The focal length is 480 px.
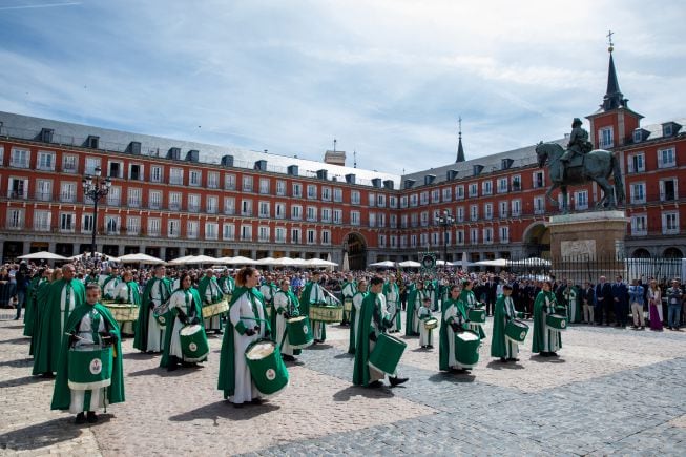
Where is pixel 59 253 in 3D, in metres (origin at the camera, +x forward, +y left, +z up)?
(44.41, 26.08, -2.32)

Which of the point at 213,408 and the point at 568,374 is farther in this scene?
the point at 568,374

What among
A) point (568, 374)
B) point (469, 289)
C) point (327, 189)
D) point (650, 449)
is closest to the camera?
point (650, 449)

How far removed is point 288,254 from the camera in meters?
56.3

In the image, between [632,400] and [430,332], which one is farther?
[430,332]

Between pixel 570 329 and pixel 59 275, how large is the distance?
15.5 m

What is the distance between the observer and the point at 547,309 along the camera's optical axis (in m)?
11.4

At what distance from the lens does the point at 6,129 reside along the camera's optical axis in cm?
4306

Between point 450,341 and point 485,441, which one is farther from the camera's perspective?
point 450,341

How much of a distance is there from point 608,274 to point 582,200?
30.3m

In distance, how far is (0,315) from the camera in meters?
17.8

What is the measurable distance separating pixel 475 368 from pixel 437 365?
2.57ft

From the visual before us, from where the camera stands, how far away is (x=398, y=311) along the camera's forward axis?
1608 centimetres

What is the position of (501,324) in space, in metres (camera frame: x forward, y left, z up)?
(10.55, -3.47, -2.09)

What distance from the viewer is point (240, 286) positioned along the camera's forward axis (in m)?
7.17

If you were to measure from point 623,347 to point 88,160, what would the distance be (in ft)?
154

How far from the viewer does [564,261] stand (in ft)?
65.0

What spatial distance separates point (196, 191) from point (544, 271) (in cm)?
3903

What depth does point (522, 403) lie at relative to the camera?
23.2 feet

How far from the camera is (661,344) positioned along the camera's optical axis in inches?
518

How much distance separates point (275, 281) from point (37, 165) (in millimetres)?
37091

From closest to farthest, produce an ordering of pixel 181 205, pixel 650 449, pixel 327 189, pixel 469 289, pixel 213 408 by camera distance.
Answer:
1. pixel 650 449
2. pixel 213 408
3. pixel 469 289
4. pixel 181 205
5. pixel 327 189

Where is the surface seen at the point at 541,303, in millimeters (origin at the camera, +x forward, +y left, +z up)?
(11375, -4676, -1756)
